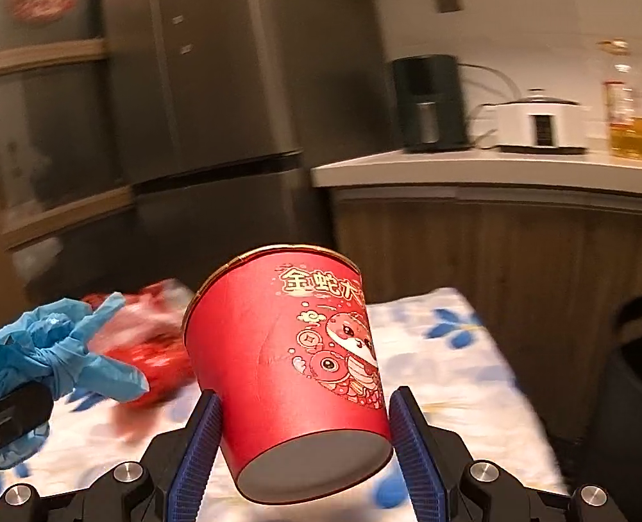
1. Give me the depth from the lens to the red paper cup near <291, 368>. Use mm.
113mm
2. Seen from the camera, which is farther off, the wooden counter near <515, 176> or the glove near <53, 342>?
the wooden counter
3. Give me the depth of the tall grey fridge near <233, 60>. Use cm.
83.1cm
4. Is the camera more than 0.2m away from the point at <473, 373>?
yes
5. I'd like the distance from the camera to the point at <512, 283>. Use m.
0.788m
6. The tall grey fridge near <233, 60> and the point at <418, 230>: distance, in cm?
59.3cm
